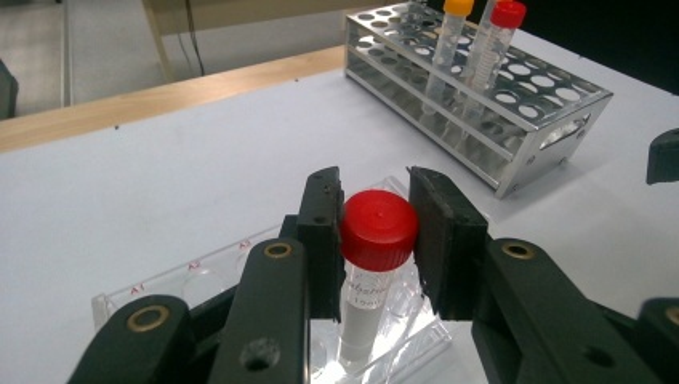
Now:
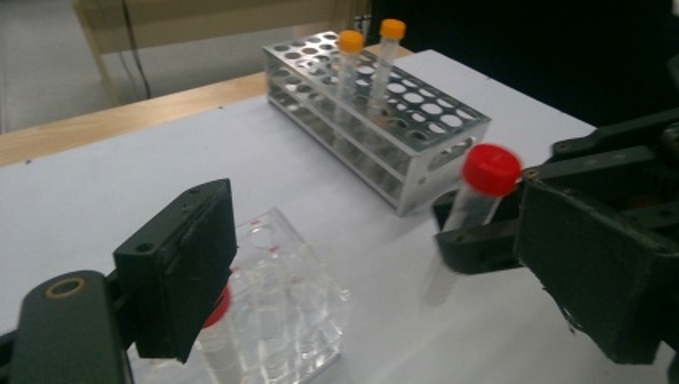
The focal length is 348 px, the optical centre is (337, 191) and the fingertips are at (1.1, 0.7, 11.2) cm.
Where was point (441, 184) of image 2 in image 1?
[546, 166]
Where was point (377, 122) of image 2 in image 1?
[483, 93]
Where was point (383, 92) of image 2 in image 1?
[484, 62]
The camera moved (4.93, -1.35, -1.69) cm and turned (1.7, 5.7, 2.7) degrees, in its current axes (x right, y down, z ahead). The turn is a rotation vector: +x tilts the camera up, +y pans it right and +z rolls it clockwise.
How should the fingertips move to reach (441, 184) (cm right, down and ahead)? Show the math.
Same point in image 1: (546, 166)
Lens distortion: small
Without the rotation = (546, 166) rotated by (-1.7, -5.7, -2.7) degrees = (500, 169)
Parallax in x = 500 - 441 = 59 px
Pixels from centre = 500 - 337 = 163 px
Depth = (focal length · move right - pixels from centre · move ahead) / parallax = (348 · 4.93 - 163 · (-1.69)) / 59 = (1715.64 - (-275.47)) / 59 = 1991.11 / 59 = 33.7 cm
Right of the camera = (x - centre x) · depth / focal length = (441 - 337) · 33.7 / 348 = 10.1 cm
Down from the camera = (y - centre y) · depth / focal length = (184 - 191) · 33.7 / 348 = -0.7 cm
From the fingertips = (right, down, depth) - fingertips = (10.1, -0.7, 33.7) - (1.1, 0.7, 11.2) = (9.0, -1.4, 22.5) cm
Would closing now pinch that exact spot? no
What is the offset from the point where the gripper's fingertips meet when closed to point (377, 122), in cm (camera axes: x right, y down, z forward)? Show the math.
Same point in image 1: (483, 93)
Lens distortion: small
Without the rotation = (483, 93) rotated by (-1.7, -5.7, -2.7) degrees = (439, 102)
Parallax in x = 439 - 377 = 62 px
Pixels from centre = 439 - 337 = 102 px
Depth = (focal length · move right - pixels from centre · move ahead) / parallax = (348 · 4.93 - 102 · (-1.69)) / 62 = (1715.64 - (-172.38)) / 62 = 1888.02 / 62 = 30.5 cm
Right of the camera = (x - centre x) · depth / focal length = (377 - 337) · 30.5 / 348 = 3.5 cm
Down from the camera = (y - centre y) · depth / focal length = (122 - 191) · 30.5 / 348 = -6.0 cm
From the fingertips = (right, down, depth) - fingertips = (3.5, -6.0, 30.5) - (1.1, 0.7, 11.2) = (2.4, -6.7, 19.3) cm
Would closing now pinch that exact spot? no
